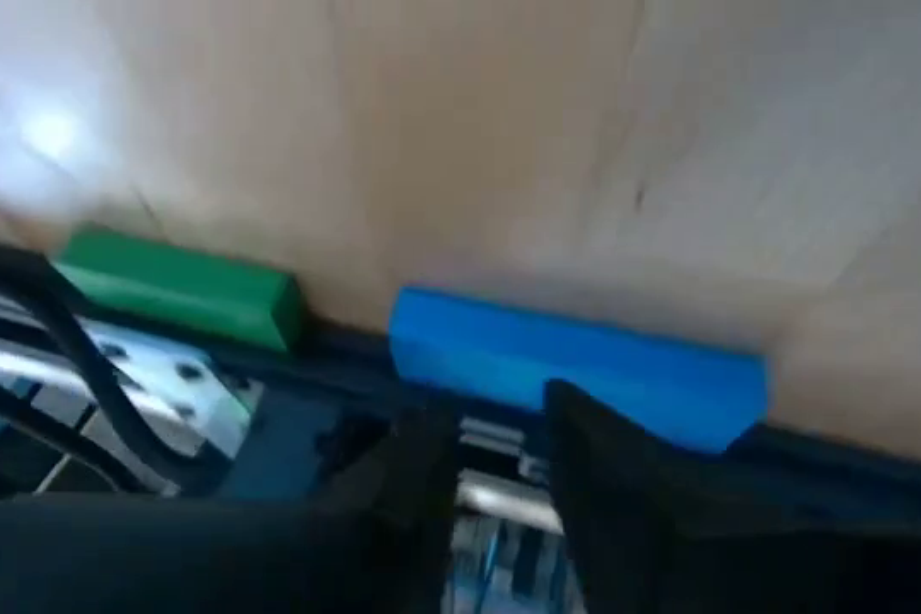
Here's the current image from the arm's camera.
what length is the green block at pixel (227, 297)
In inches, please.
Around 3.1 inches, longest side.
I'm trying to figure out if the green block at pixel (227, 297) or the long blue block at pixel (478, 348) is closer to the camera. Which?
The long blue block is the nearer one.
Compute the norm of the vector from the long blue block at pixel (478, 348) to the green block at pixel (227, 297). In inches, please.
approx 3.0 inches
